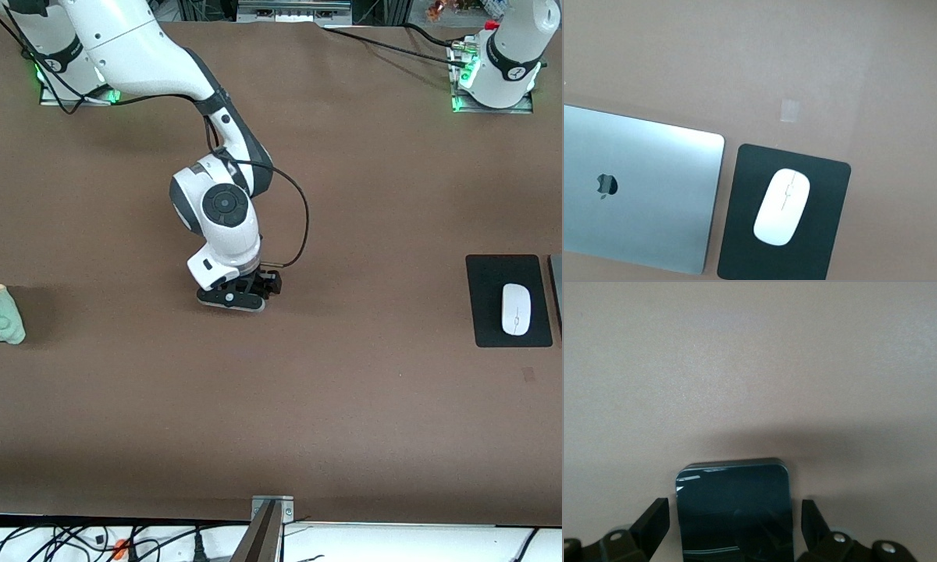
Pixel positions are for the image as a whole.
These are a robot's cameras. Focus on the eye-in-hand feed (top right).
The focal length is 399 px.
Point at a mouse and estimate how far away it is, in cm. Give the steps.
Location: (782, 207)
Edges: (768, 243), (795, 171)
Size in the image = sqrt((795 - 768)**2 + (243 - 171)**2) = 77 px
Actual size ~ 11.0 cm
Depth = focal length * actual size / size in the image = 399 * 11.0 / 77 = 57.0 cm
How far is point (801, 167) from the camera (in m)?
0.567
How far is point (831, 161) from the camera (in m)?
0.565
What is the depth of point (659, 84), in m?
0.547
